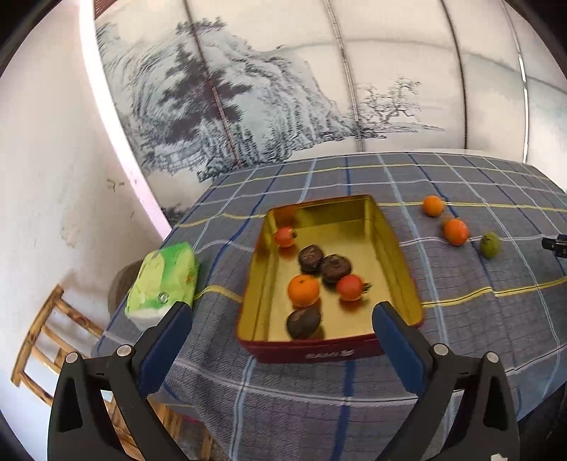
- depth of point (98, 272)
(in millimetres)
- 680 millimetres
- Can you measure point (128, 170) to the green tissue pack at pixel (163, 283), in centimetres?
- 93.7 centimetres
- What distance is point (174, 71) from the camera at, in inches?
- 22.8 inches
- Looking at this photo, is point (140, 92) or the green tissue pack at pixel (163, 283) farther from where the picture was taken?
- point (140, 92)
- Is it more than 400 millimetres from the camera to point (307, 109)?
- yes
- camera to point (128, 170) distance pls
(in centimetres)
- 85.1 centimetres
